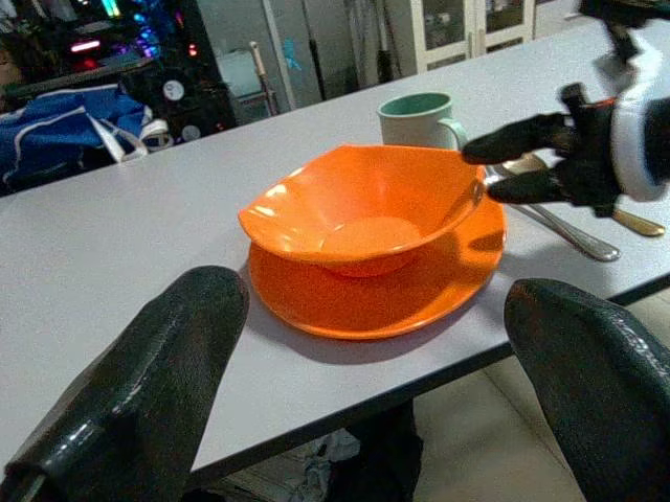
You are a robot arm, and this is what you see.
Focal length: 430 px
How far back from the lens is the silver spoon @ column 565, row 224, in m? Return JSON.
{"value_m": 0.340}
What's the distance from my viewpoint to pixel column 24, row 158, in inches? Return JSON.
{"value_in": 31.5}
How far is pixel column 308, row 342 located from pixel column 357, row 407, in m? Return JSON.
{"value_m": 0.061}
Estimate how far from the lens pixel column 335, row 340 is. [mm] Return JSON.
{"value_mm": 288}
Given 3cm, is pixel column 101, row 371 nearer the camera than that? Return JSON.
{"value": false}
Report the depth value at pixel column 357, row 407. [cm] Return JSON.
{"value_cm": 24.8}
